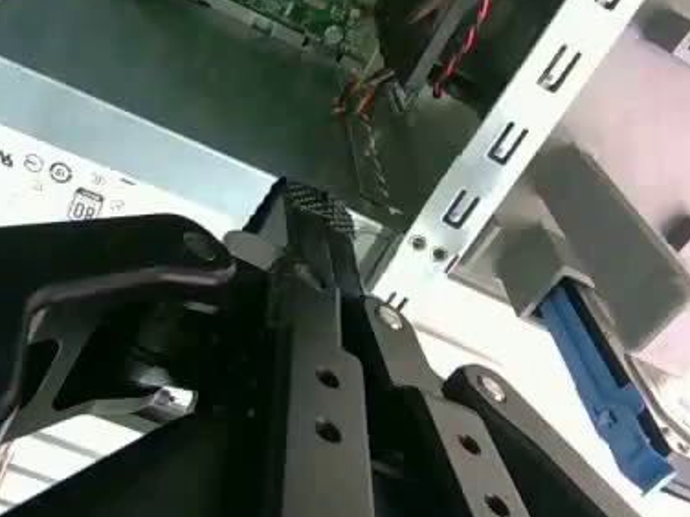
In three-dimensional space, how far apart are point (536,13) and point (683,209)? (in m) I get 0.257 m.
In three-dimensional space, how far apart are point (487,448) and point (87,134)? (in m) I get 0.152 m.
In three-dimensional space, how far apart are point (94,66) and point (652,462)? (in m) I get 0.242 m.
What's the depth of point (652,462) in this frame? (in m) About 0.284 m from the camera.
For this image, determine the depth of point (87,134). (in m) Point (87,134) sits about 0.201 m away.
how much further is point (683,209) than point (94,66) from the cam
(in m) Something like 0.192 m.
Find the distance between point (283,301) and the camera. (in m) About 0.109 m from the camera.
